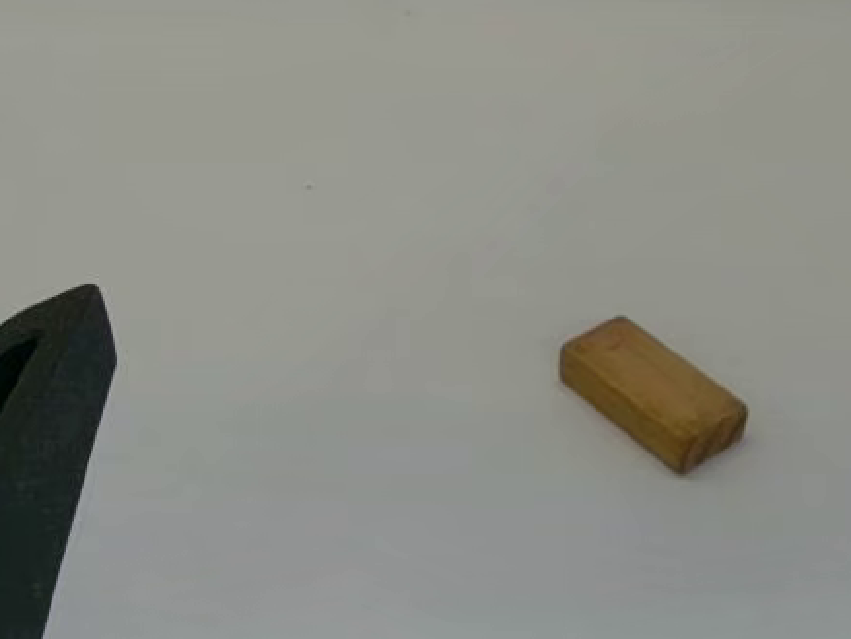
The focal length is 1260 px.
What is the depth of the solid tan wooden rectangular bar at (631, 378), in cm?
42.5
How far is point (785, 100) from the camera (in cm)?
57.7
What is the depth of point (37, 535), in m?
0.102
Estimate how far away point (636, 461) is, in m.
0.391
